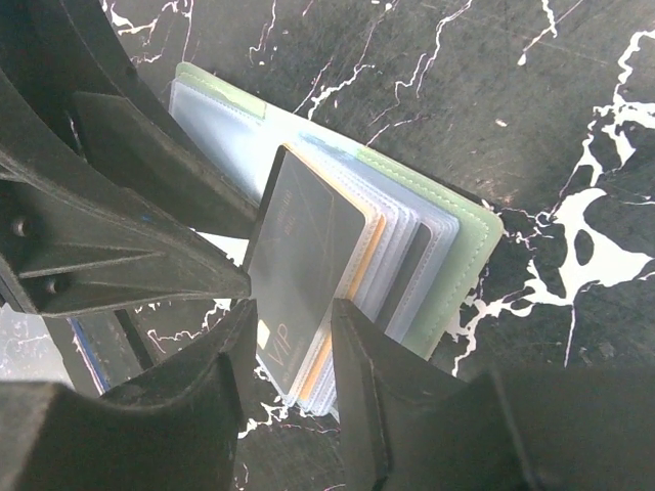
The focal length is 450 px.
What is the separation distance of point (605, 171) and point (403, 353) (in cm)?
7.7

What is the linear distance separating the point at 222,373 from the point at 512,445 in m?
0.071

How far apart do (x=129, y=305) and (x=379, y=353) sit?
0.357 ft

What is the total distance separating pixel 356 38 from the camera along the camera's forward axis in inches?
6.19

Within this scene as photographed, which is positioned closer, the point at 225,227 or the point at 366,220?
the point at 366,220

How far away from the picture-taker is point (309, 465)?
21.8 cm

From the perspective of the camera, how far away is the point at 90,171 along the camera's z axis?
0.128 m

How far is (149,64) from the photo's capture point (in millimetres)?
227

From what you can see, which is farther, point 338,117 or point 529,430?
point 338,117

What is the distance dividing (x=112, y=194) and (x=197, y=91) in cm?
8.3

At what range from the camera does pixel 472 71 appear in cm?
13.8

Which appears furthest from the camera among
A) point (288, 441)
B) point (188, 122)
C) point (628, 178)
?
point (288, 441)

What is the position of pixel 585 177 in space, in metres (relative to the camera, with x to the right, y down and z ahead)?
(0.071, -0.019, 0.127)

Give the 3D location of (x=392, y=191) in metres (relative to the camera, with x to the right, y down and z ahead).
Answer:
(0.021, -0.018, 0.148)

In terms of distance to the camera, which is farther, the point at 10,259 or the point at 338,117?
the point at 338,117

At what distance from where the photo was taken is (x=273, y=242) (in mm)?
174

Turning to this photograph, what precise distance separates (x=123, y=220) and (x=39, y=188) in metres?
0.024

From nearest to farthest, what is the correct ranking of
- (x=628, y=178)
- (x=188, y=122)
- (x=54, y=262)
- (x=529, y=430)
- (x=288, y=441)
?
(x=529, y=430)
(x=628, y=178)
(x=54, y=262)
(x=188, y=122)
(x=288, y=441)

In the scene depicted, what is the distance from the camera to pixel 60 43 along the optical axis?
0.144 meters

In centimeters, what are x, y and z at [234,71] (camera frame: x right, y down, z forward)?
(-4.1, -7.7, 19.3)

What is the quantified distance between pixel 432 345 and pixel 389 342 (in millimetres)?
58

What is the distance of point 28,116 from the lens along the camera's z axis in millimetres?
116

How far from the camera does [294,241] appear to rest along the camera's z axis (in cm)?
16.5
